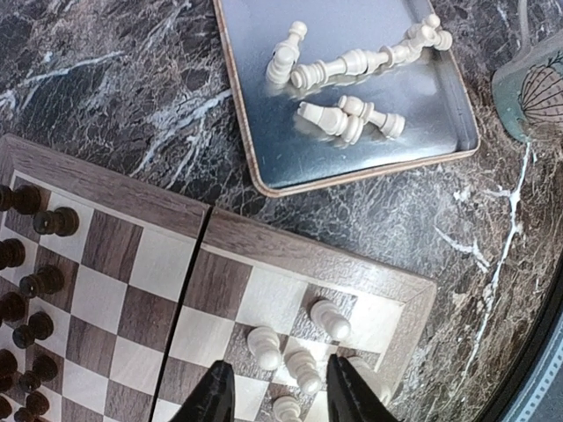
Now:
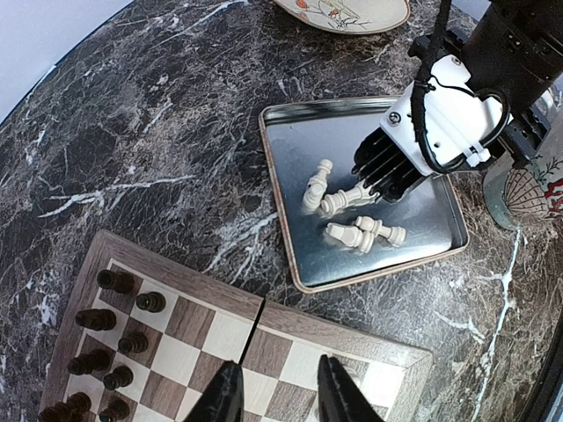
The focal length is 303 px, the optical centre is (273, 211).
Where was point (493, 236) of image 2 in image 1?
[502, 145]
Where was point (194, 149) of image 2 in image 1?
[125, 19]
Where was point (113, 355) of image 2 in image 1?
[27, 299]
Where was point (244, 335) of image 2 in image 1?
[185, 260]
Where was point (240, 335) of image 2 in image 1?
[179, 260]
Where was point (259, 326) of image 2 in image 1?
[204, 246]
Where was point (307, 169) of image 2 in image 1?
[272, 36]
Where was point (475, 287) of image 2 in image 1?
[482, 203]
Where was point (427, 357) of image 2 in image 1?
[429, 288]
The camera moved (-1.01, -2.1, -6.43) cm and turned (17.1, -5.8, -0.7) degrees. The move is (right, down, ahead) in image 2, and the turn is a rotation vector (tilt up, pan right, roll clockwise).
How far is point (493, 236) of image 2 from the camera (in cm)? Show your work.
Match in image 1: (502, 145)
Lens distortion: too large to triangulate
Estimated depth ≈ 25.5 cm
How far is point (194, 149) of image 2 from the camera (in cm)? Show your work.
Match in image 1: (125, 19)
Lens distortion: too large to triangulate
Estimated depth ≈ 26.7 cm
